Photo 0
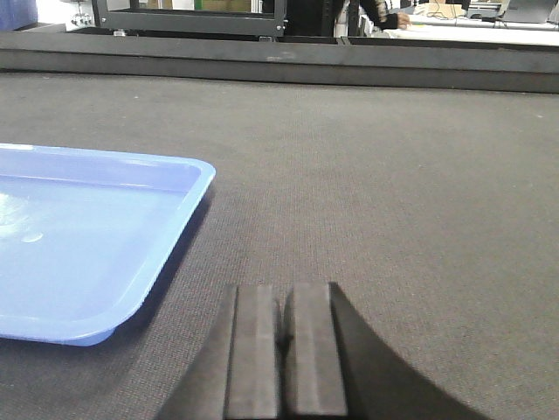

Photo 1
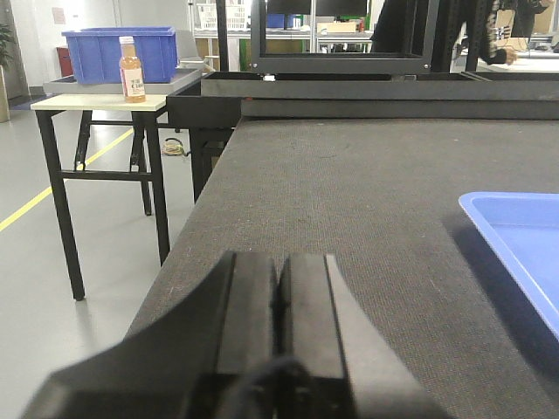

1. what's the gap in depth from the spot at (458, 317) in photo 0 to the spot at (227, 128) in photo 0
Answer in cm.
35.5
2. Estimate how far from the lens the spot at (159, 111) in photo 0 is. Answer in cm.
71.7
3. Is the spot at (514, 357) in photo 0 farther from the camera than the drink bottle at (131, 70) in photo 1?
No
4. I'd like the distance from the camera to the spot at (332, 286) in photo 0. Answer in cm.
10.8
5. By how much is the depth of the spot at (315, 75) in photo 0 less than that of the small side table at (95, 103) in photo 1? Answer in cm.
32.7
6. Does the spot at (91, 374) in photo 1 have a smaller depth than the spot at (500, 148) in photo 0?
Yes
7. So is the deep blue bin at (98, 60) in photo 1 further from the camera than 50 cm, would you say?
Yes
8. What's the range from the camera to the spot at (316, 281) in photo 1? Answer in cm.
9.9
